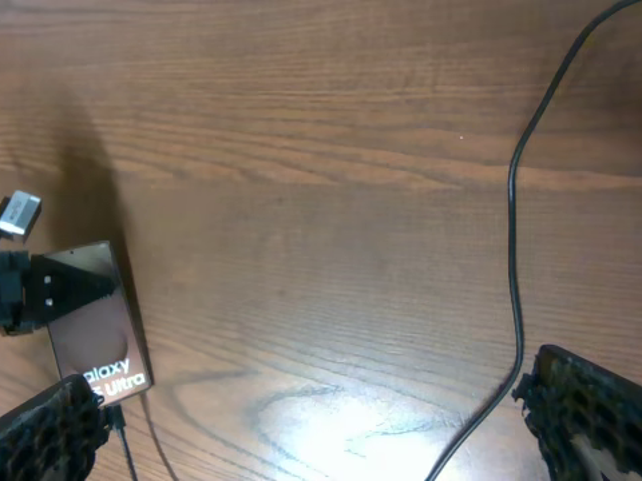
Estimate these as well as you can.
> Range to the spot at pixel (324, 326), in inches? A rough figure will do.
15 inches
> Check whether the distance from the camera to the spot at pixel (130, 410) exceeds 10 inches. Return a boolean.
true
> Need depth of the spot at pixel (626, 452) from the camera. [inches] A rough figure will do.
3 inches
